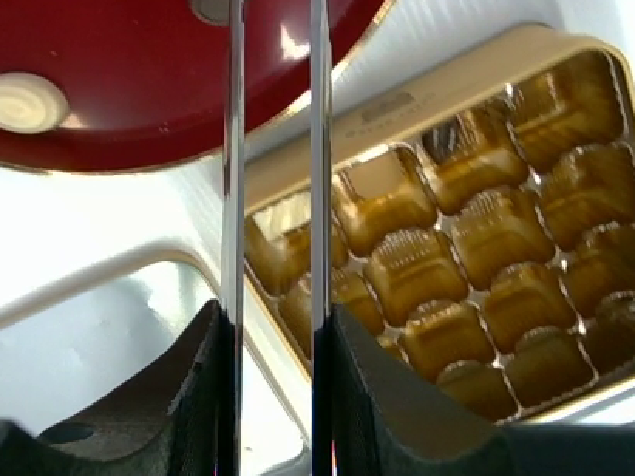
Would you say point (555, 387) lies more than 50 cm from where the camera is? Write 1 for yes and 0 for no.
0

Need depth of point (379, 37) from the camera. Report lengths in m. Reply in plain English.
Relative to the camera, point (379, 37) sits at a depth of 0.285 m.

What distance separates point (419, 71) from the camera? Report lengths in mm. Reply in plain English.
The range from the camera to point (419, 71) is 294 mm.

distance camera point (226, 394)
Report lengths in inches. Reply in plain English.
Seen from the camera, point (226, 394) lies at a depth of 4.8 in.

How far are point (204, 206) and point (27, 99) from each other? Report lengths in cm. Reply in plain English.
Measured in 3D, the distance from point (204, 206) to point (27, 99) is 9.7 cm.

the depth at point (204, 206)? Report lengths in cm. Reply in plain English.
The camera sees point (204, 206) at a depth of 31.2 cm.

